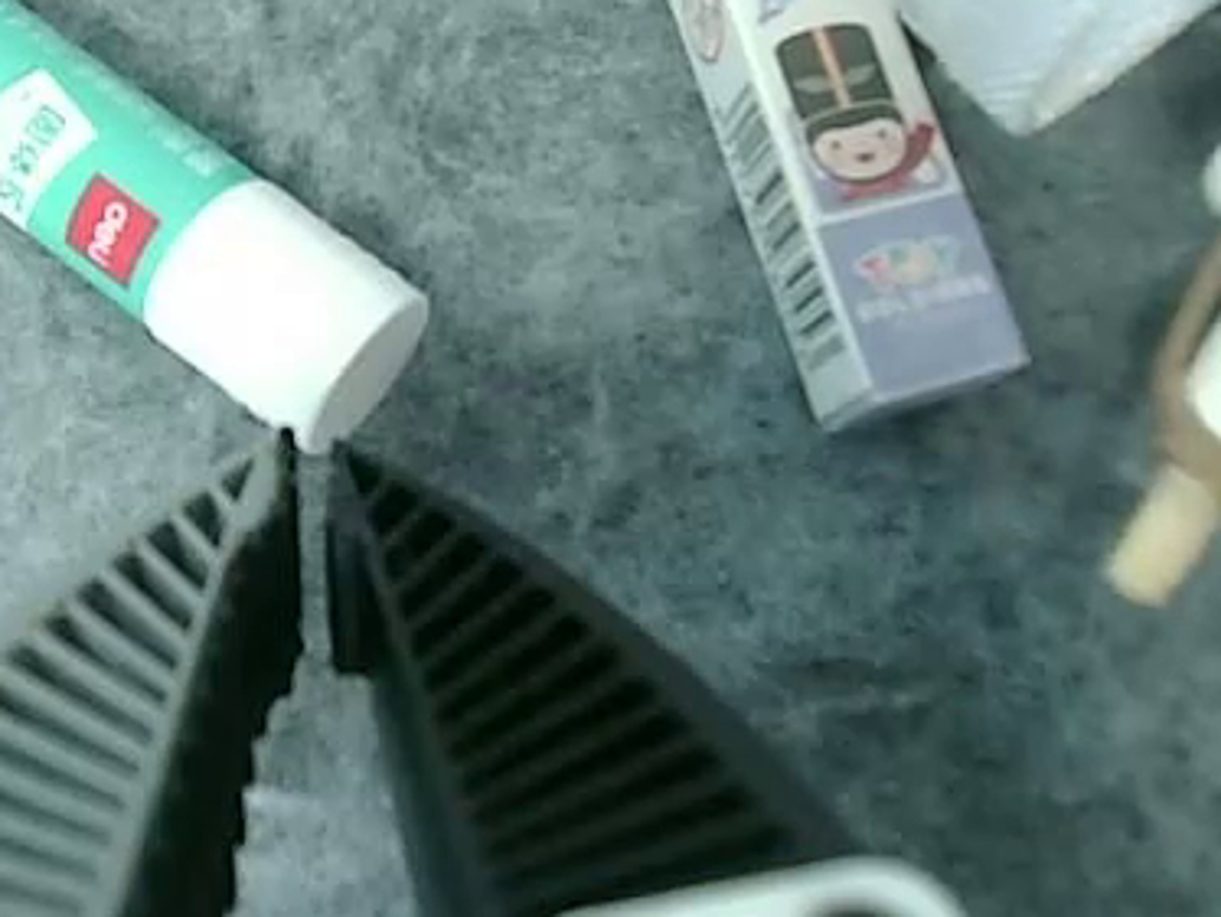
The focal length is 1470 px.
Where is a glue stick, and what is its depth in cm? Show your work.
Pixel: (239, 279)
Edges: (30, 234), (136, 89)
Apparent size = sqrt((136 - 30)^2 + (234 - 89)^2) = 180 px
Physical size ≈ 2.0 cm
Depth = focal length * physical size / apparent size = 1470 * 2.0 / 180 = 16.3 cm
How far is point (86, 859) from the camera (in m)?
0.084
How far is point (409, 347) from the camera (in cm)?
16.8
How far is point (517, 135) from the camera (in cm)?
17.7
